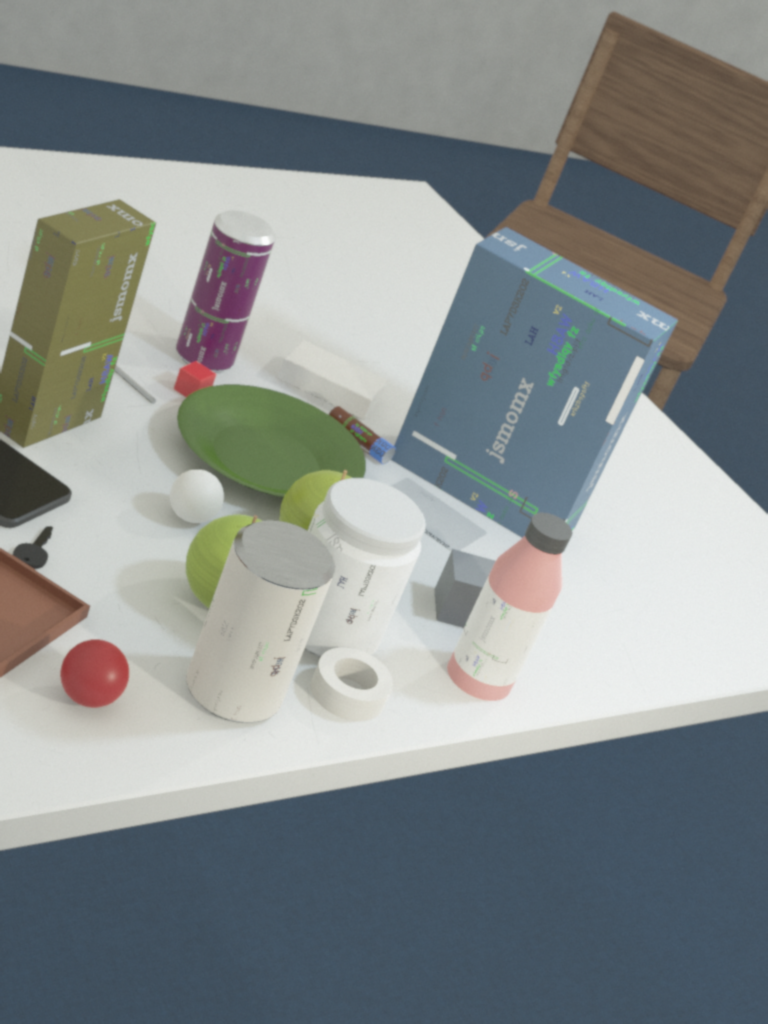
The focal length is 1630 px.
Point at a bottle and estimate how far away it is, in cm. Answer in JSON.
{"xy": [511, 611], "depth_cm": 112.0}
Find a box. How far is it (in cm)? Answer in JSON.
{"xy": [529, 384], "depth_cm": 130.4}
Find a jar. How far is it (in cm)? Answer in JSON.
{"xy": [365, 562], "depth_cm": 108.8}
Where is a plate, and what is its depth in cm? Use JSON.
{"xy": [266, 437], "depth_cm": 134.6}
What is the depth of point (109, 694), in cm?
100.3
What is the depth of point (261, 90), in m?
4.41
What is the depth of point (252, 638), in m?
1.01
